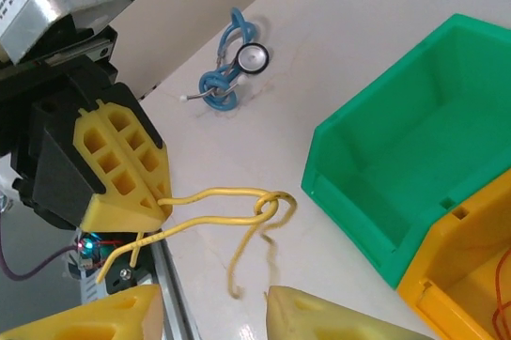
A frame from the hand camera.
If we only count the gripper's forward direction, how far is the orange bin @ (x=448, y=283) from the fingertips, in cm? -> In the gripper's forward direction, the gap from the tips to the orange bin @ (x=448, y=283) measures 12.4 cm.
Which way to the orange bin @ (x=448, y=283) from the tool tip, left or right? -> In the photo, the orange bin @ (x=448, y=283) is found to the right of the gripper.
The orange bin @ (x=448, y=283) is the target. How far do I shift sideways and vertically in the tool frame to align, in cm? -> Aligning the claw with the orange bin @ (x=448, y=283) in the tool frame takes 16.3 cm right and 11.1 cm down.
